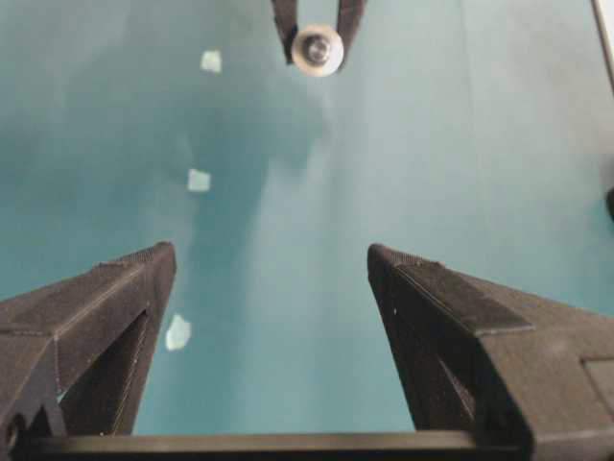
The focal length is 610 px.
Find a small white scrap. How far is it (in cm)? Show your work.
Position in the image: (179, 330)
Opposite edges: (171, 350), (184, 320)
Apparent span = √((184 − 171)² + (350 − 320)²) = 33 px
Actual span ≈ 1.6 cm
Depth = focal length × actual span ÷ apparent span = 610 × 1.6 ÷ 33 = 29.6 cm
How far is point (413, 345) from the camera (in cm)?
13.2
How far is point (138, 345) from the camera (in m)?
0.13
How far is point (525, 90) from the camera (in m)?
0.46
